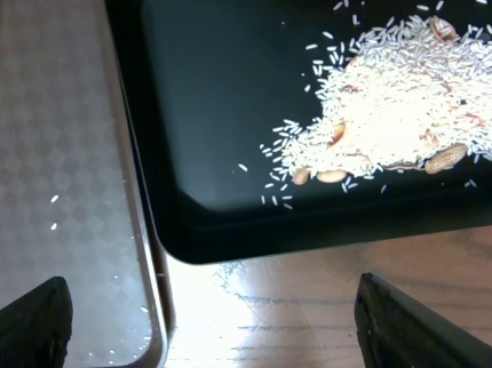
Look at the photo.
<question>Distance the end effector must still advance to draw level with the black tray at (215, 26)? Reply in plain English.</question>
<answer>Looking down the gripper's axis, the fingertips are behind the black tray by 18.5 cm.</answer>
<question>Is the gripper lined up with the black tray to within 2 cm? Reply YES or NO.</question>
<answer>NO.</answer>
